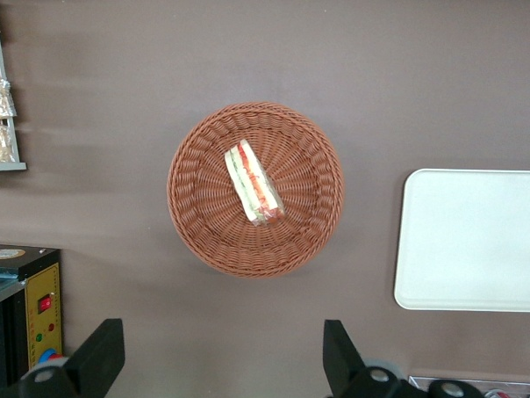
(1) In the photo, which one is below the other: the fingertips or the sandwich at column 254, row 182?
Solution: the fingertips
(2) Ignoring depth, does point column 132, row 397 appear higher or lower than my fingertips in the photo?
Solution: lower
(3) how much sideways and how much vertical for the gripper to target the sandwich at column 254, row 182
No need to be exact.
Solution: right: 18mm and up: 43mm
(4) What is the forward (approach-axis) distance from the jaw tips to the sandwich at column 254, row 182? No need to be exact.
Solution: 367mm
